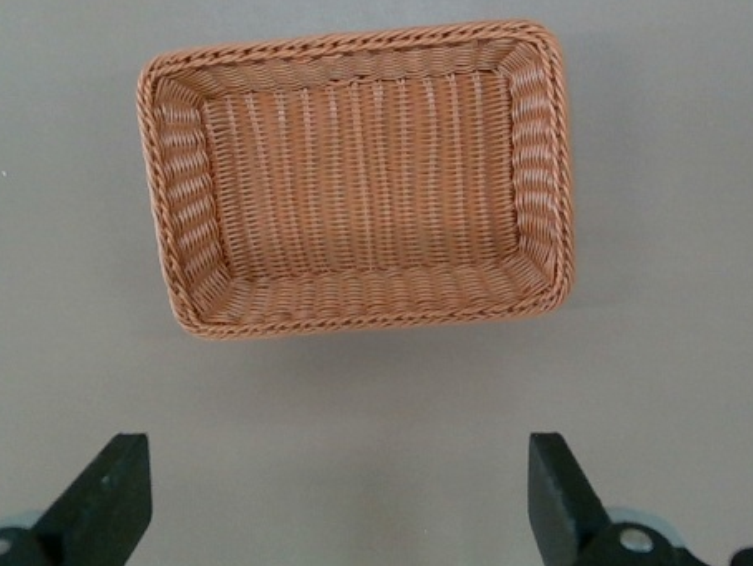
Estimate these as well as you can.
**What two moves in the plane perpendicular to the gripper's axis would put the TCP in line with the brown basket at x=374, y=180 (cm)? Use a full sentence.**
The sideways and vertical offset from the gripper's axis to the brown basket at x=374, y=180 is 0.3 centimetres to the right and 4.8 centimetres up.

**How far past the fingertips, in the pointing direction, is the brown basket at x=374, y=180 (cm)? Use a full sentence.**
The brown basket lies ahead of the gripper tips, along the gripper axis, by 42.2 centimetres.

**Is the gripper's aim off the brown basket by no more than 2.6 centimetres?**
No.

